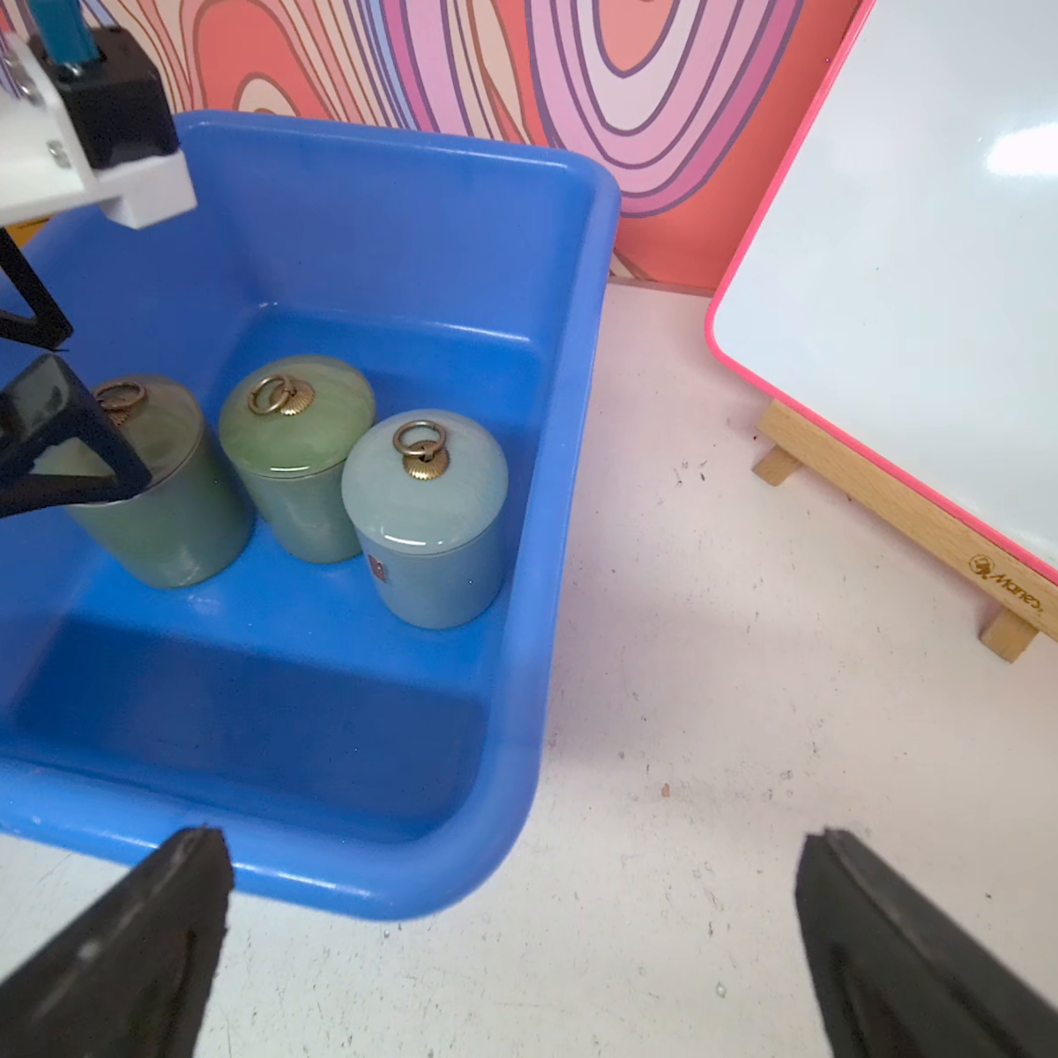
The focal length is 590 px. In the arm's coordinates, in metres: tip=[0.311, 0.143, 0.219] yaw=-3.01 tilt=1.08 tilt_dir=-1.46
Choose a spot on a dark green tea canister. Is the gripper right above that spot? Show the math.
Dark green tea canister: pixel (175, 513)
Spot straight below the gripper: (513, 937)
Error right in the image ≈ -0.175 m
Error up in the image ≈ 0.163 m
Image right, in the arm's axes = (cos(yaw), sin(yaw)) = (cos(-3.01), sin(-3.01)) = (-0.991, -0.131)
Image up, in the arm's axes = (-sin(yaw), cos(yaw)) = (0.131, -0.991)
Move = error right × image right + error up × image up = -0.175 × (-0.991, -0.131) + 0.163 × (0.131, -0.991) = (0.195, -0.139) m
New position = tip + move = (0.311, 0.143) + (0.195, -0.139) = (0.506, 0.004) m
Distance to move = √(0.195² + (-0.139)²) = 0.239 m
Lined up (within 0.02 m)? 0.239 ≥ 0.02, so no
